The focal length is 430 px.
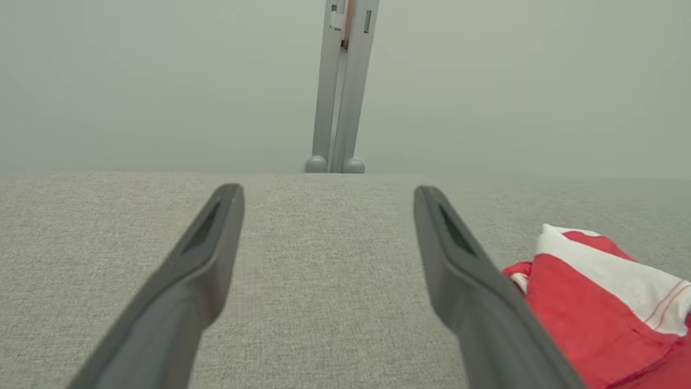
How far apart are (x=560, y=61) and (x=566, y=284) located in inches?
26.45

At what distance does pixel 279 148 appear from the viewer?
0.75m

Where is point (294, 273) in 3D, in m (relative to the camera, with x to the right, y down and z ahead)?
(-0.035, 0.054, 0.296)

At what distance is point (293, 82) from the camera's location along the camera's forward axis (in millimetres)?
696

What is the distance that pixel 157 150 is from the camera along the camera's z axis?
698 mm

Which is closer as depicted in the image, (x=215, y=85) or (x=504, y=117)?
(x=215, y=85)

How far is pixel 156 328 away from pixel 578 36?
2.885ft

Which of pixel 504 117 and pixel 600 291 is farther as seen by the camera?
pixel 504 117

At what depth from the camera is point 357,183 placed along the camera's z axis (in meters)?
0.45

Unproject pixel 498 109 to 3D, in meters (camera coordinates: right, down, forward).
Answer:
(0.284, -0.159, 0.801)

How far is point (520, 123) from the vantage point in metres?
0.83

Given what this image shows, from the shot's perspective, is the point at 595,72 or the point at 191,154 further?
the point at 595,72

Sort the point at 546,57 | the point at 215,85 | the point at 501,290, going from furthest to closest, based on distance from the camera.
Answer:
the point at 546,57 > the point at 215,85 > the point at 501,290

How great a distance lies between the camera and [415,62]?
71.8 cm

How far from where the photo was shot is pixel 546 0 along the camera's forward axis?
0.71 meters

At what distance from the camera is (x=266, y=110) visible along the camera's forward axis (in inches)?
27.94

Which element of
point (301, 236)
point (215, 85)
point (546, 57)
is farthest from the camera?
point (546, 57)

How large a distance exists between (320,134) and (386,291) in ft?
1.64

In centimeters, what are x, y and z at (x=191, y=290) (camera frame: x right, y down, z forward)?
(-2.7, 1.7, 7.4)

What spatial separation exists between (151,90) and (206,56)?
104mm

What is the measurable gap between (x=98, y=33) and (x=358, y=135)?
44.7 cm

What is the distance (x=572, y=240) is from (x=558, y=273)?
5.6 centimetres

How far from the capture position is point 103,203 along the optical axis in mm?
346
